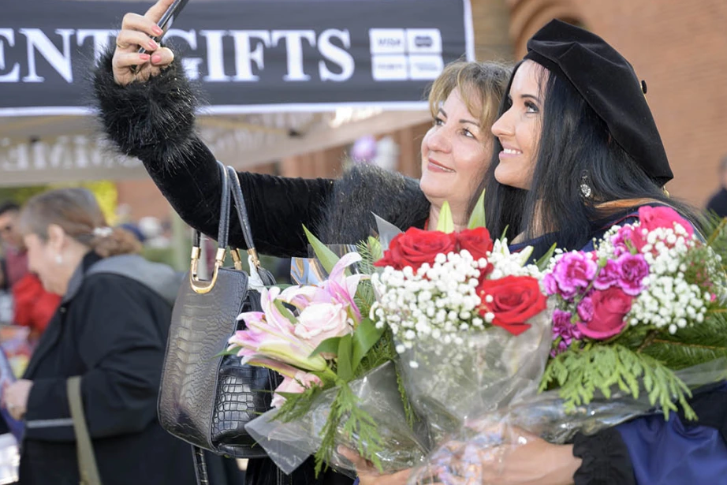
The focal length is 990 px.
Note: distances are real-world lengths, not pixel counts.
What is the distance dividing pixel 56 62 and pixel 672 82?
33.9 feet

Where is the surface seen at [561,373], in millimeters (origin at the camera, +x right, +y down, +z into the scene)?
(380, 251, 1896)

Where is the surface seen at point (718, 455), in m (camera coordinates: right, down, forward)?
(0.71, 0.43, 1.97)

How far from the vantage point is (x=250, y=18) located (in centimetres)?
388

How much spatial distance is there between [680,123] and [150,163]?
10767 millimetres

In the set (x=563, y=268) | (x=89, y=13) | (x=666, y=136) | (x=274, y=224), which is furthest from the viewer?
(x=666, y=136)

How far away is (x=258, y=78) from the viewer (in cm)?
387

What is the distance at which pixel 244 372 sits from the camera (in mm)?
2600

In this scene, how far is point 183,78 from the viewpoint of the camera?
2810 mm

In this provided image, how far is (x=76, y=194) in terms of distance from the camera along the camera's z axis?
448 centimetres

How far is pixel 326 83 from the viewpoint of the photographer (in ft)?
13.1

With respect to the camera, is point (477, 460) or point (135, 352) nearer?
point (477, 460)

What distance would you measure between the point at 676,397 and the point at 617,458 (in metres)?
0.17

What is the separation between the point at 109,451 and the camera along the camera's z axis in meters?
3.97

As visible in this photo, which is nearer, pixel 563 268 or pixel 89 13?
pixel 563 268

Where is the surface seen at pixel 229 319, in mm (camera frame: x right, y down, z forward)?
(-351, 202, 2608)

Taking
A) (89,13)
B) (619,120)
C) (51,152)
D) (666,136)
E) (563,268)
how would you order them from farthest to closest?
(666,136), (51,152), (89,13), (619,120), (563,268)

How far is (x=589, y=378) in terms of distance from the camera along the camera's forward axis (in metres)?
1.86

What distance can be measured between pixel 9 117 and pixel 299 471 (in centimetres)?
287

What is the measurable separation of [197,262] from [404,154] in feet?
51.2

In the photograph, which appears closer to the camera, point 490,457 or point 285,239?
point 490,457

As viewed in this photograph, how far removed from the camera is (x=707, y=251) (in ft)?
6.27

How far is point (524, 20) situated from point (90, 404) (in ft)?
41.2
